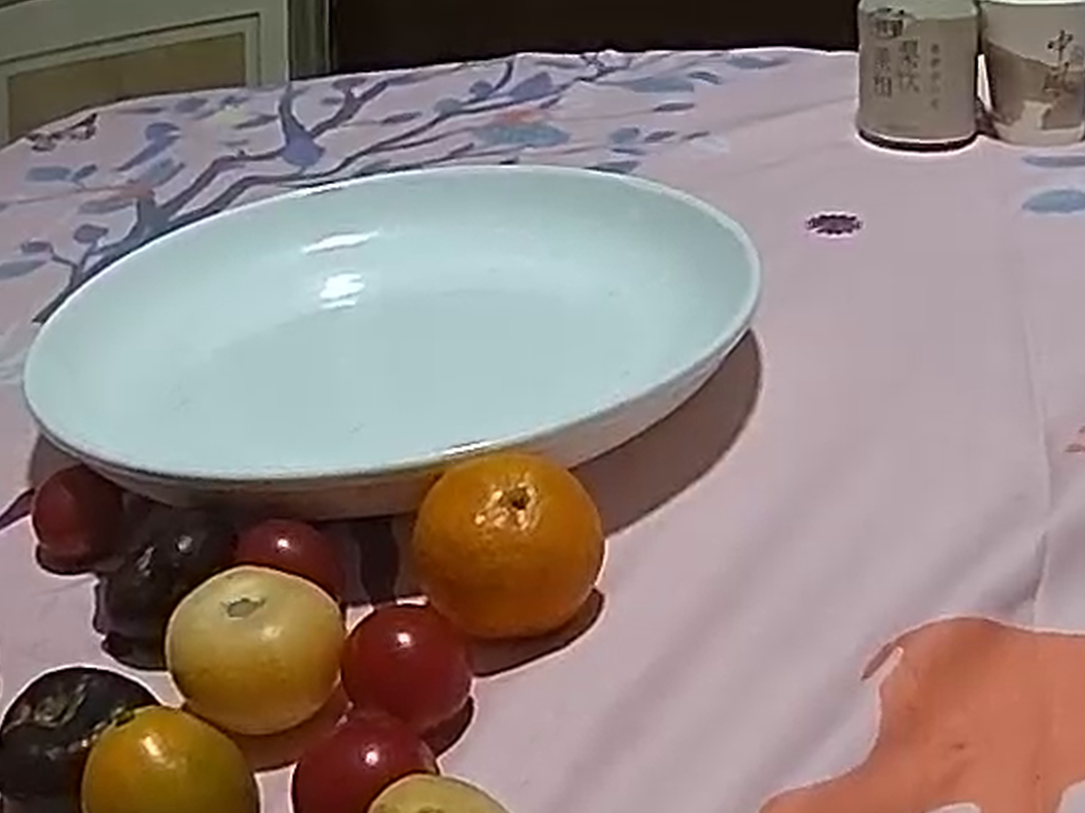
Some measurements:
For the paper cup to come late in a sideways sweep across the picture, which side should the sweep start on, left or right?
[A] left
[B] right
[A] left
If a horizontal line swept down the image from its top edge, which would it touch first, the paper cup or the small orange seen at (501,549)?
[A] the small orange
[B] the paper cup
[B] the paper cup
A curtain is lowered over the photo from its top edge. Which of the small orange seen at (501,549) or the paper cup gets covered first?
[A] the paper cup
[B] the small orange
[A] the paper cup
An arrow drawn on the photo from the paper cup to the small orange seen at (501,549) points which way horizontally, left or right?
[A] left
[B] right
[A] left
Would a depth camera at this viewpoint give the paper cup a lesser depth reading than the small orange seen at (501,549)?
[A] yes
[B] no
[B] no
